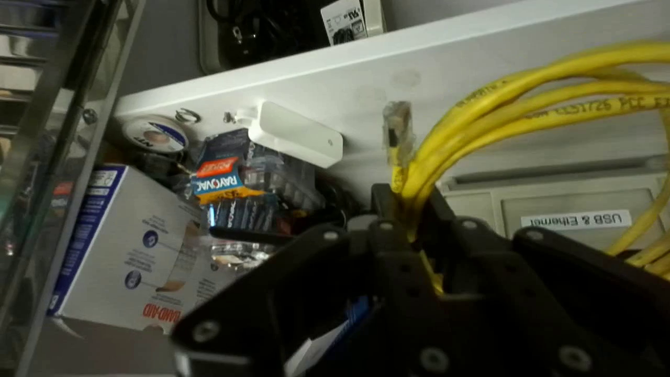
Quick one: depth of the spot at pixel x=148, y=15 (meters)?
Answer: 0.382 m
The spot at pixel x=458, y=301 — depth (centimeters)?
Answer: 9.4 cm
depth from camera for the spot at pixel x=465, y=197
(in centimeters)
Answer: 37.2 cm
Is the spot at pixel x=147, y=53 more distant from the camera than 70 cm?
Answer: nope
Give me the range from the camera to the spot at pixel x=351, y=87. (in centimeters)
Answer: 26.0 cm
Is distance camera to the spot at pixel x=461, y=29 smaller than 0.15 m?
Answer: nope
